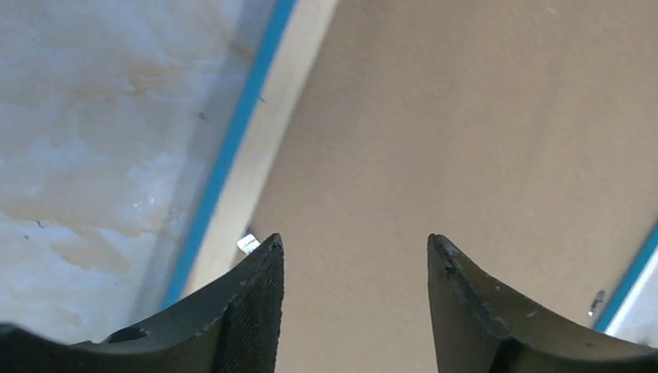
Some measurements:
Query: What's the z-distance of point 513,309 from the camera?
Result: approximately 8 centimeters
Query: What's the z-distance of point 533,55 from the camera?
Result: approximately 23 centimeters
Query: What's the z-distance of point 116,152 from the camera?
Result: approximately 18 centimeters
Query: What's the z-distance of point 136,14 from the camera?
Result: approximately 16 centimeters
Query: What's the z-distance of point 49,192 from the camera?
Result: approximately 17 centimeters
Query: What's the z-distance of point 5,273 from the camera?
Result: approximately 18 centimeters
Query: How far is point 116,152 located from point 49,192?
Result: approximately 3 centimeters
